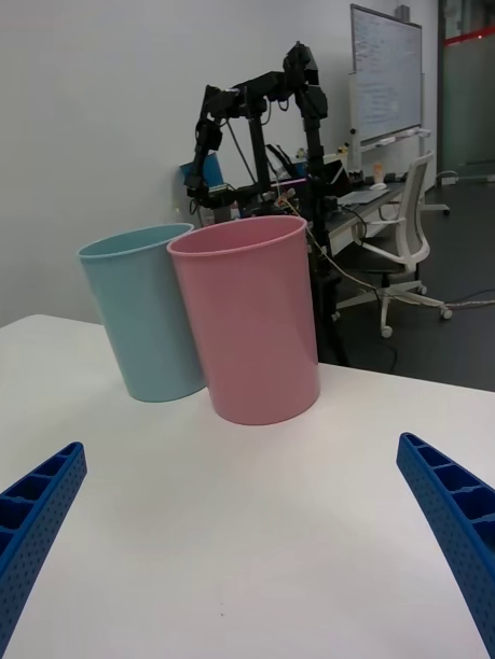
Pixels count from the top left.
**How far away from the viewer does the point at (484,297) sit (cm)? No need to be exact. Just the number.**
263

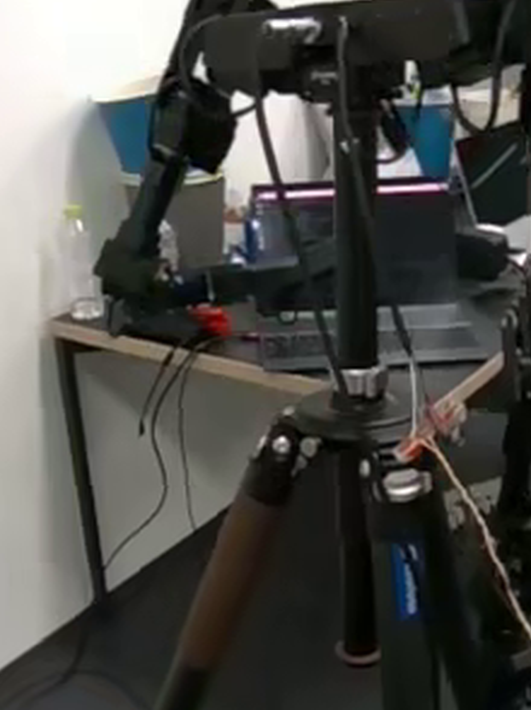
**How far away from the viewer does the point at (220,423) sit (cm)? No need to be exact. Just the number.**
230

